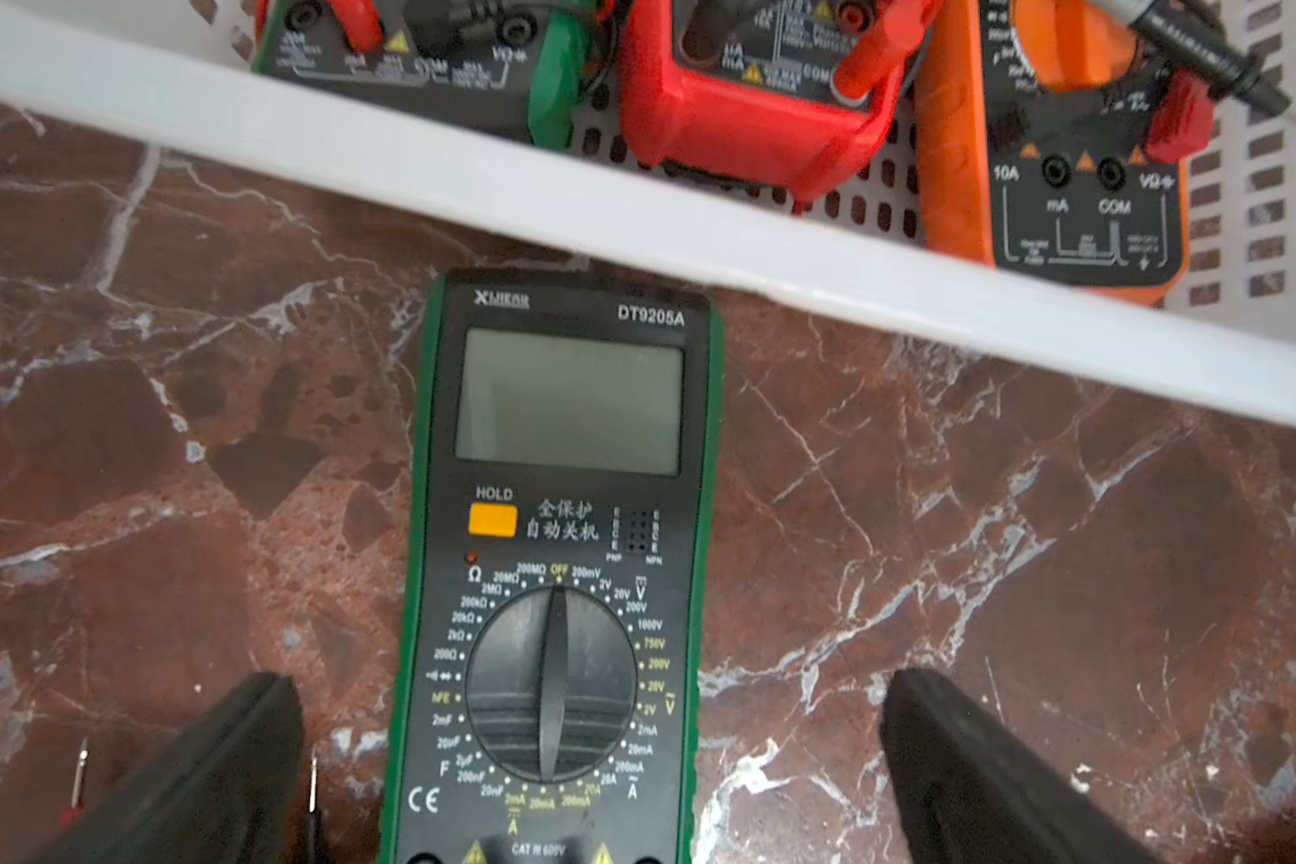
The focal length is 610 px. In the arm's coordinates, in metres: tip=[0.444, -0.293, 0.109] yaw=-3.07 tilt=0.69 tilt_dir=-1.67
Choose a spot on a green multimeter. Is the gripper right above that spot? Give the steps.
Green multimeter: at (557, 570)
Going straight down, the gripper lands at: (557, 620)
Error right in the picture ≈ 0.000 m
Error up in the picture ≈ 0.012 m
Picture right, in the arm's axes = (cos(yaw), sin(yaw)) = (cos(-3.07), sin(-3.07)) = (-0.997, -0.072)
Picture up, in the arm's axes = (-sin(yaw), cos(yaw)) = (0.072, -0.997)
Move = error right × picture right + error up × picture up = 0.000 × (-0.997, -0.072) + 0.012 × (0.072, -0.997) = (0.001, -0.012) m
Target = tip + move = (0.444, -0.293) + (0.001, -0.012) = (0.445, -0.305) m
Length of the move = √(0.001² + (-0.012)²) = 0.012 m
Lined up (within 0.02 m)? 0.012 < 0.02, so yes
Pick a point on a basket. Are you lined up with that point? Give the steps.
Basket: at (383, 149)
Going straight down, the gripper lands at: (557, 620)
Error right in the picture ≈ -0.033 m
Error up in the picture ≈ 0.079 m
Picture right, in the arm's axes = (cos(yaw), sin(yaw)) = (cos(-3.07), sin(-3.07)) = (-0.997, -0.072)
Picture up, in the arm's axes = (-sin(yaw), cos(yaw)) = (0.072, -0.997)
Move = error right × picture right + error up × picture up = -0.033 × (-0.997, -0.072) + 0.079 × (0.072, -0.997) = (0.039, -0.076) m
Target = tip + move = (0.444, -0.293) + (0.039, -0.076) = (0.483, -0.369) m
Length of the move = √(0.039² + (-0.076)²) = 0.085 m
Lined up (within 0.02 m)? 0.085 ≥ 0.02, so no
